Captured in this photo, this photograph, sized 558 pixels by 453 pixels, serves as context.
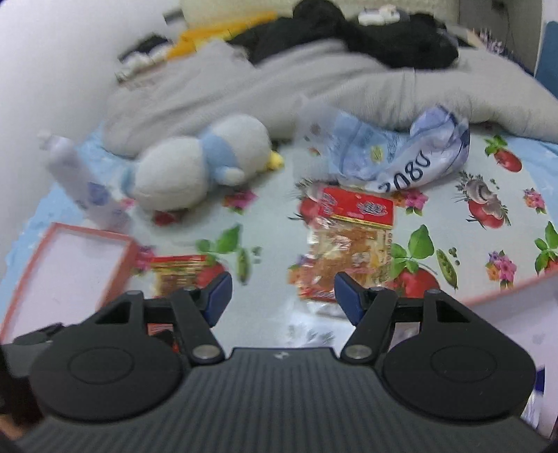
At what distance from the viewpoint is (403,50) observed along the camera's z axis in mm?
468

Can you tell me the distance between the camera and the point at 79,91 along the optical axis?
1052 millimetres

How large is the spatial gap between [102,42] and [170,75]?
3.594 ft

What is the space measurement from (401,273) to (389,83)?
14.39 inches

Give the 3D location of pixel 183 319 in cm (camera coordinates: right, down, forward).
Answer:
(-3.1, 3.2, 7.1)

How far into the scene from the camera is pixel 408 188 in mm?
356

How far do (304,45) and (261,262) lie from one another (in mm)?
571

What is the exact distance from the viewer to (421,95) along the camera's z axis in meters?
0.41

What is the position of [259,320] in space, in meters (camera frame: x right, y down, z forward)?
(-0.026, 0.119, 0.277)

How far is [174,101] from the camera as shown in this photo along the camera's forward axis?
1.939ft

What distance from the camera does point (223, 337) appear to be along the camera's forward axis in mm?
269

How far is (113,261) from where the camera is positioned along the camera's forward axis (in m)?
0.36

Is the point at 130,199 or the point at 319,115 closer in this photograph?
the point at 319,115

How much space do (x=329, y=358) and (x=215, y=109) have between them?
487 millimetres

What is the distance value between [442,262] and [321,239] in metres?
0.16

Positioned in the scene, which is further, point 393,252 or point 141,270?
point 141,270

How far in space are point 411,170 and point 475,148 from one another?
0.732 feet

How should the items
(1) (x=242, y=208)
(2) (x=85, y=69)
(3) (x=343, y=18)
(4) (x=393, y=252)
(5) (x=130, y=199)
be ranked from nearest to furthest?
(4) (x=393, y=252) → (1) (x=242, y=208) → (5) (x=130, y=199) → (3) (x=343, y=18) → (2) (x=85, y=69)

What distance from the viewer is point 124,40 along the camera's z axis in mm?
1308

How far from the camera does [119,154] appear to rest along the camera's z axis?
0.59 m

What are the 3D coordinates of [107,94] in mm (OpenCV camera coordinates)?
(-1168, -805, 1286)

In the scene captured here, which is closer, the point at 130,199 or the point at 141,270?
the point at 141,270

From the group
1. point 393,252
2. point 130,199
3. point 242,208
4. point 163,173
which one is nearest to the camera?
point 393,252
